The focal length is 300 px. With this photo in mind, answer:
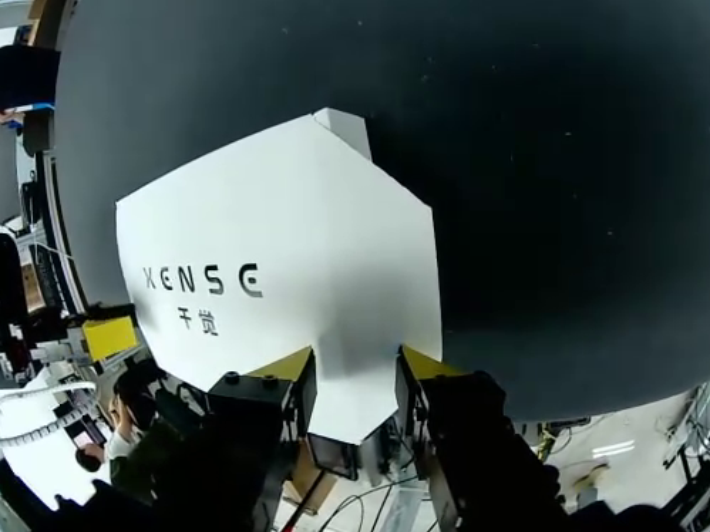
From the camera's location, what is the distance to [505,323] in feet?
0.441

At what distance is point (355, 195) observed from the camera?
103 millimetres

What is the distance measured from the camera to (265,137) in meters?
0.108

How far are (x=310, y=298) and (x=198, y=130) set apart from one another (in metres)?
0.148

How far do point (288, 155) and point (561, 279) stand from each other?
0.434ft

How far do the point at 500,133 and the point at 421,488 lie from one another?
1.027 m

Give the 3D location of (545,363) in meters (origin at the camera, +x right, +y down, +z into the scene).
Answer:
(0.102, 0.054, 0.132)

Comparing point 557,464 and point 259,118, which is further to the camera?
point 557,464

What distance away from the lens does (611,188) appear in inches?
3.70

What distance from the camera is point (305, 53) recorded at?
128 mm

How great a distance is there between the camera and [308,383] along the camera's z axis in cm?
10.1

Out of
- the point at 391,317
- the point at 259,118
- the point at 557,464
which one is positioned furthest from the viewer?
the point at 557,464

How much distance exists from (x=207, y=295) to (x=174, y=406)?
2.293 metres

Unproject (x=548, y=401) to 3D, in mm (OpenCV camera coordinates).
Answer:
(113, 83, 137)

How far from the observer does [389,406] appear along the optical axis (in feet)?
0.401

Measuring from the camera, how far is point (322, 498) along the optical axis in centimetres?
117.3

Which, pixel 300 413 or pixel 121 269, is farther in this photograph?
pixel 121 269

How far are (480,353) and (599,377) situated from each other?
0.080 m

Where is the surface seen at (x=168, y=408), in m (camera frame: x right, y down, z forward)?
(-1.369, 1.080, 1.720)

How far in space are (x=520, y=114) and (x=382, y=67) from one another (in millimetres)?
67

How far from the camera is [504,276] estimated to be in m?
0.128

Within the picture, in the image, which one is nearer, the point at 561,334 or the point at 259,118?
the point at 561,334

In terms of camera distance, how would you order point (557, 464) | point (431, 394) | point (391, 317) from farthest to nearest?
point (557, 464), point (391, 317), point (431, 394)
